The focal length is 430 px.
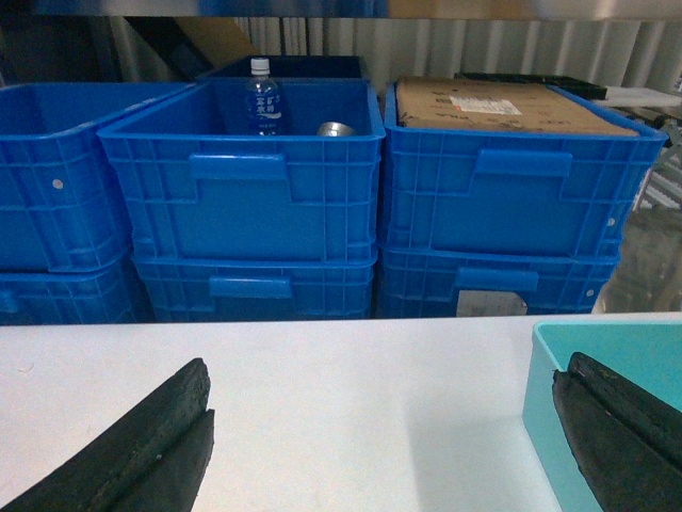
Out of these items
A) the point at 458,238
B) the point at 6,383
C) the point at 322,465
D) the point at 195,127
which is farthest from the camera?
the point at 195,127

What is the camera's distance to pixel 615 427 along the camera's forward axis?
79 millimetres

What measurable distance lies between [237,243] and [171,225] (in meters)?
0.080

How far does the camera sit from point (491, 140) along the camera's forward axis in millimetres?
490

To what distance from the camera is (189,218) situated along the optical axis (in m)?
0.513

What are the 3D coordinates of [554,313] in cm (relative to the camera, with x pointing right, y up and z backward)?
(28.7, -6.4, -60.7)

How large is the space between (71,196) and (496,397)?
494 mm

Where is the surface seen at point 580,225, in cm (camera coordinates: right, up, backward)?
(29.0, 5.3, -54.3)

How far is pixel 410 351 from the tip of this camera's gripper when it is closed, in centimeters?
39.3

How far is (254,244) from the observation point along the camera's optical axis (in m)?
0.532

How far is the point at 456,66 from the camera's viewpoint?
1.912m

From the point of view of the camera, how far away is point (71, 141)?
1.466 feet

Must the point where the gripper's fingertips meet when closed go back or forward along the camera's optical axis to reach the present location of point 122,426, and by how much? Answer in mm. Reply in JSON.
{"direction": "back", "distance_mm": 22}

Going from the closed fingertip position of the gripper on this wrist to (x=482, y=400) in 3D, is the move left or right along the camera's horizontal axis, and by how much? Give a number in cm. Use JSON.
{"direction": "right", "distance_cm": 12.0}

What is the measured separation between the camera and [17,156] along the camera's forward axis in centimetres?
43.9

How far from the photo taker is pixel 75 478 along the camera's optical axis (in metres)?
0.069

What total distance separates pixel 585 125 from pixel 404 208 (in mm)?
274

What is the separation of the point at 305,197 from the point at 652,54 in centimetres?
214.7

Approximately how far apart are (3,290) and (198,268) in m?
0.232

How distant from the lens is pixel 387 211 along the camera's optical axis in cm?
56.5

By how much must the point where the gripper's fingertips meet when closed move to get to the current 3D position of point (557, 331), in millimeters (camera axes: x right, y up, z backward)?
(166, -31, -262)

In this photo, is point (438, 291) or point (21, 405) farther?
point (438, 291)

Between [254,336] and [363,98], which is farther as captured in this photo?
[363,98]

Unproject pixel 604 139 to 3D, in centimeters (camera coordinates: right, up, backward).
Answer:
(28.6, 14.5, -48.3)

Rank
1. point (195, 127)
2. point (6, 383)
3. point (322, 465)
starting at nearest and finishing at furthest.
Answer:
1. point (322, 465)
2. point (6, 383)
3. point (195, 127)

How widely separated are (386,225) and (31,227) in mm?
417
